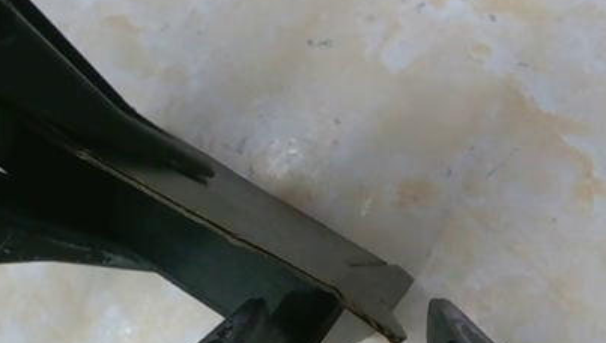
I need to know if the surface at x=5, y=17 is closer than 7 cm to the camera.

no

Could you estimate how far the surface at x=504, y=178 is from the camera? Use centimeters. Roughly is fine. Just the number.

22

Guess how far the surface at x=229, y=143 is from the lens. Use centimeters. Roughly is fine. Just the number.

27

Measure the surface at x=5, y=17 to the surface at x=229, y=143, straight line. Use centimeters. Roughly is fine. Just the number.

14

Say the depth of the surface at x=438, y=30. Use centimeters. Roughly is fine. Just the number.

25

